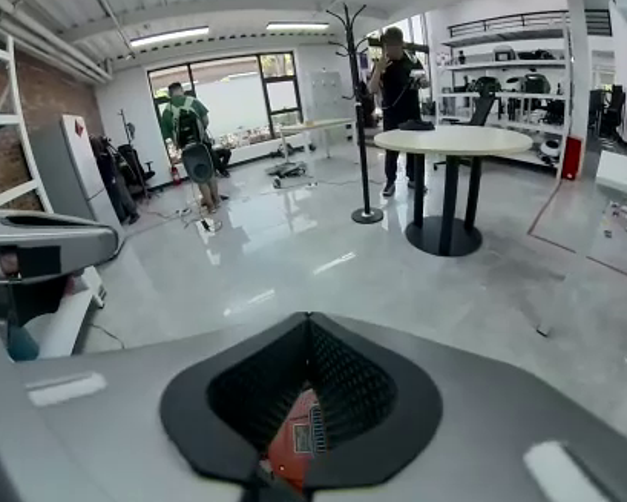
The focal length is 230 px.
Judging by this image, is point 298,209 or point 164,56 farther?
point 164,56

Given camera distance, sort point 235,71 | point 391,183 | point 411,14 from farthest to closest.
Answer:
point 235,71 → point 411,14 → point 391,183

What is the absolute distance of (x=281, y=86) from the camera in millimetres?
4657

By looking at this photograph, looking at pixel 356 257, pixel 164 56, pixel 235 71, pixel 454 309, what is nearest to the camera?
pixel 454 309

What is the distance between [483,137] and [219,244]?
6.877 feet

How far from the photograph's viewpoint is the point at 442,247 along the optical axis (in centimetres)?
137.7

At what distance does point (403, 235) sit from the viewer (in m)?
1.649

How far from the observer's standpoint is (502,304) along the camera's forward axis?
0.992m

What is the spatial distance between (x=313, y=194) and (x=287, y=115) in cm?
365.6

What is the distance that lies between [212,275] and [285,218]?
2.962ft

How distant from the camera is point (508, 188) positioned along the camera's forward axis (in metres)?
1.978

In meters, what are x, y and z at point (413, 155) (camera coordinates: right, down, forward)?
(1.039, -0.951, 2.144)

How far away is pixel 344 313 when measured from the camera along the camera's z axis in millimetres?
1178

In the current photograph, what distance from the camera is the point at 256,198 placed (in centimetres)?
280.7

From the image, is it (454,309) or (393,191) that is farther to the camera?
(393,191)

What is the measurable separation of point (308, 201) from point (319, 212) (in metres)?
0.330

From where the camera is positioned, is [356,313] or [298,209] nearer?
[356,313]

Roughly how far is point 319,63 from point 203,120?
13.411 feet

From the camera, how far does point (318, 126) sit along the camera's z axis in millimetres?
2871

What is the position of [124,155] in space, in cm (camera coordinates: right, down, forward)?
(-357.6, -164.9, 338.1)

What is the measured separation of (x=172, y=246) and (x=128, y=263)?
0.477m

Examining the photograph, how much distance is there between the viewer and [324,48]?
4303 mm

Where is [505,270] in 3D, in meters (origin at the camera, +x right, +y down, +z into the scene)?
(1.118, 0.158, 1.158)
